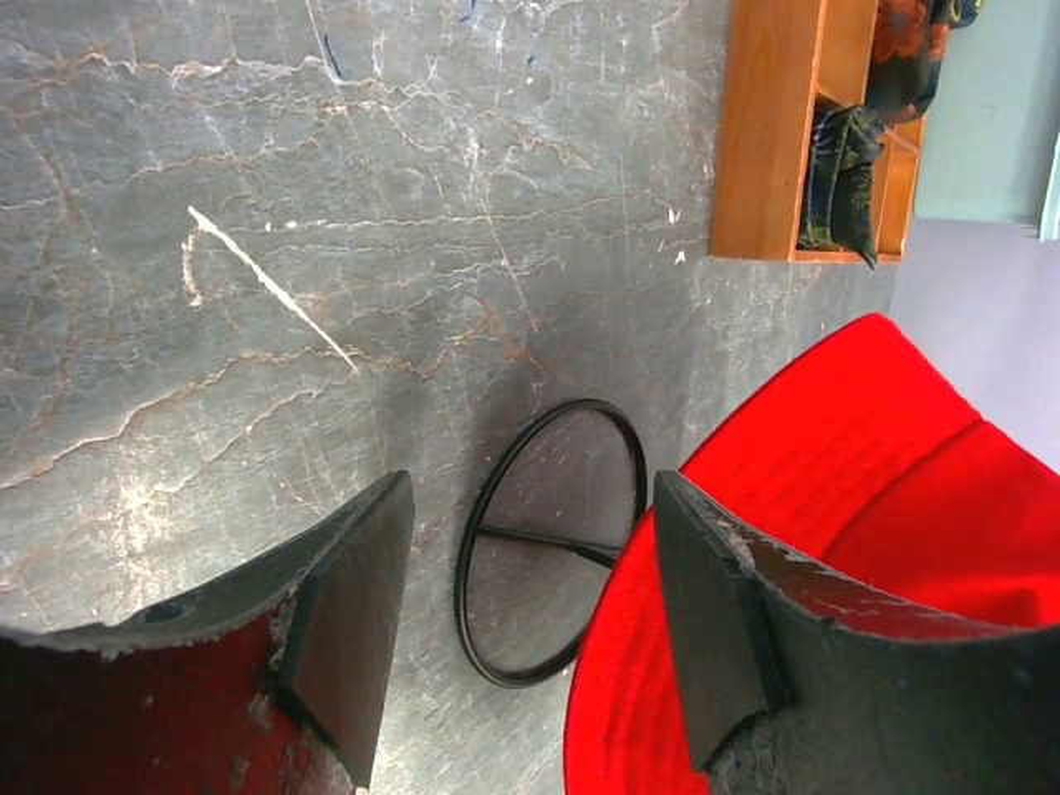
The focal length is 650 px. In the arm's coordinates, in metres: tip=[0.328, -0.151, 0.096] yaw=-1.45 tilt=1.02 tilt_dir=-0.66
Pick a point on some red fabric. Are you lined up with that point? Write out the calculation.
Red fabric: at (855, 456)
Spot straight below the gripper: (324, 416)
Offset right in the image ≈ 0.102 m
Offset up in the image ≈ -0.011 m
Image right, in the arm's axes = (cos(yaw), sin(yaw)) = (cos(-1.45), sin(-1.45)) = (0.121, -0.993)
Image up, in the arm's axes = (-sin(yaw), cos(yaw)) = (0.993, 0.121)
Move = offset right × image right + offset up × image up = 0.102 × (0.121, -0.993) + (-0.011) × (0.993, 0.121) = (0.001, -0.103) m
Target = tip + move = (0.328, -0.151) + (0.001, -0.103) = (0.329, -0.254) m
Distance to move = √(0.001² + (-0.103)²) = 0.103 m
Lined up (within 0.02 m)? 0.103 ≥ 0.02, so no
